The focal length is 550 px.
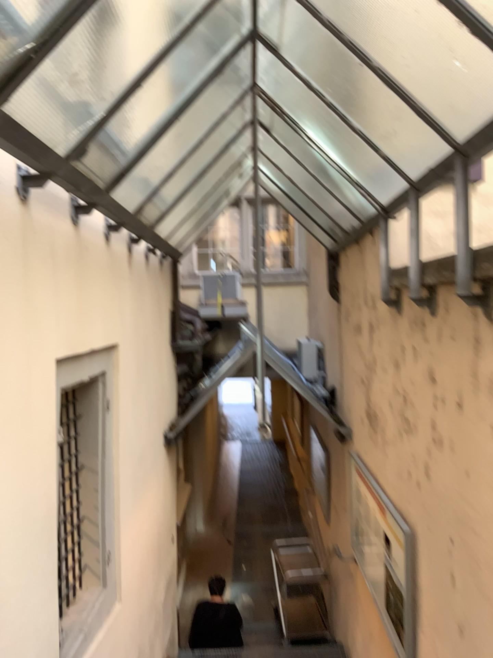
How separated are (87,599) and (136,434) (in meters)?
1.23

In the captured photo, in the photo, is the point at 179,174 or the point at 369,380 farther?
the point at 369,380

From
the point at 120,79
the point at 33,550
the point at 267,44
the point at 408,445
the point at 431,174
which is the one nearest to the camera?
the point at 120,79

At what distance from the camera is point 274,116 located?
338cm

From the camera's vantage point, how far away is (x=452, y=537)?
2.55m

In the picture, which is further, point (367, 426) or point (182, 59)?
point (367, 426)

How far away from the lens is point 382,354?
12.3 ft

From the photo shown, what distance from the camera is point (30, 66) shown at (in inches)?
60.9

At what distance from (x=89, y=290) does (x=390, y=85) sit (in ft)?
5.96

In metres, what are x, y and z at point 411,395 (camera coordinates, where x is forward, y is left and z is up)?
(3.12, -0.93, -0.39)

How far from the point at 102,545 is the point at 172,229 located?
2.32 m

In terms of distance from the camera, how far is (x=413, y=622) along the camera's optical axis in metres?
3.09

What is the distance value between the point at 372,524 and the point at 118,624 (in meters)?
1.87

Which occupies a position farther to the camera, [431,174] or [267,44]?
[267,44]

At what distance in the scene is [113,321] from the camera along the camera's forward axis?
3475mm

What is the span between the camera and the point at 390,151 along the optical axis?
2.56 metres

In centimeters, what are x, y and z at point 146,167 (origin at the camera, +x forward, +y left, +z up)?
(292, 54, 85)

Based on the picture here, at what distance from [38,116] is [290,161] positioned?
2.55 meters

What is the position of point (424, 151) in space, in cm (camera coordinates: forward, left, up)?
(232, -74, 74)

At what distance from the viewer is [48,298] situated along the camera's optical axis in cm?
238

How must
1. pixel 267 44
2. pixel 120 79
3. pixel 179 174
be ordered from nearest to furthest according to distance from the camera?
pixel 120 79
pixel 267 44
pixel 179 174

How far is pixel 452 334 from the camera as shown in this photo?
247 centimetres

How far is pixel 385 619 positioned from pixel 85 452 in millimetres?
2246
